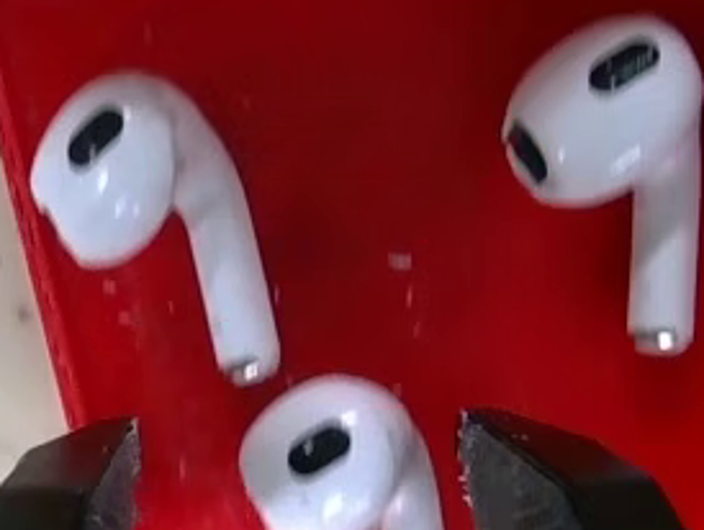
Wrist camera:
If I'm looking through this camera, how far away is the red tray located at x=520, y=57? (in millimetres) Somewhere near 116 millimetres.
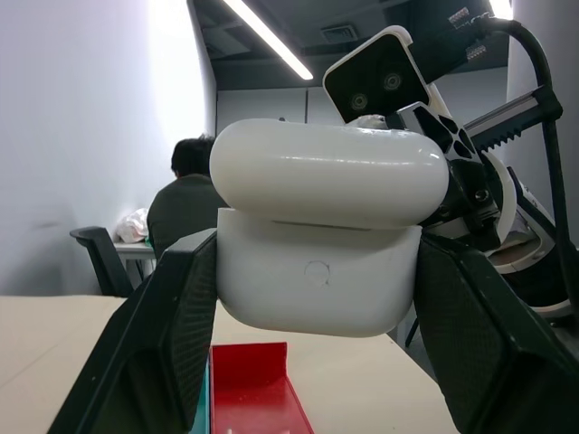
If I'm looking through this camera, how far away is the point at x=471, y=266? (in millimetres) Somewhere near 72 millimetres.
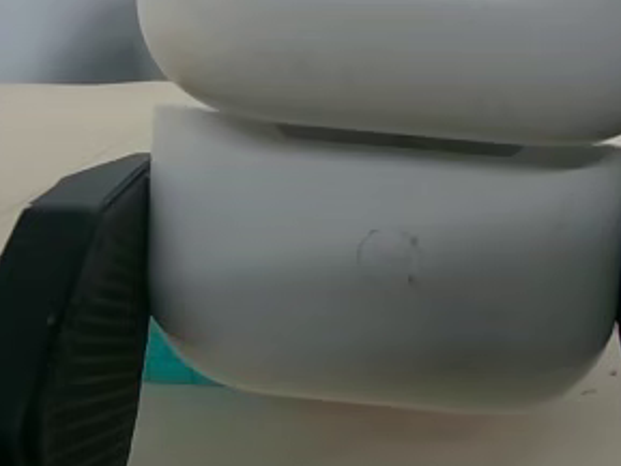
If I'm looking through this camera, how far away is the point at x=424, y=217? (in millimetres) Somewhere near 82 millimetres.
